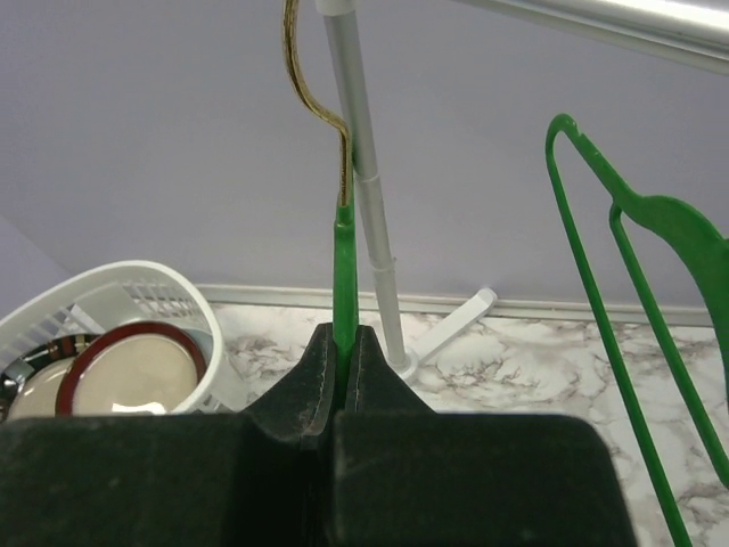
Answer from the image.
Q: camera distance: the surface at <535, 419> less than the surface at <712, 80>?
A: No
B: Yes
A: B
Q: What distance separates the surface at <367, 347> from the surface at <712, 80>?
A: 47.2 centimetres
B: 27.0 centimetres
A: A
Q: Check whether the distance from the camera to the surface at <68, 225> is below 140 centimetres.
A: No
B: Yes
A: B
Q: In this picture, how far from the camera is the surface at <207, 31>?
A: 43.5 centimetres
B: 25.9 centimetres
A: A
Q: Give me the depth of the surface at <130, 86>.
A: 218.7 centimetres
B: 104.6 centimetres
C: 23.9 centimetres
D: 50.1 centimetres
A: D
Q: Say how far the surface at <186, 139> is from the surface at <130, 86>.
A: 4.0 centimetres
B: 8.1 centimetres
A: B
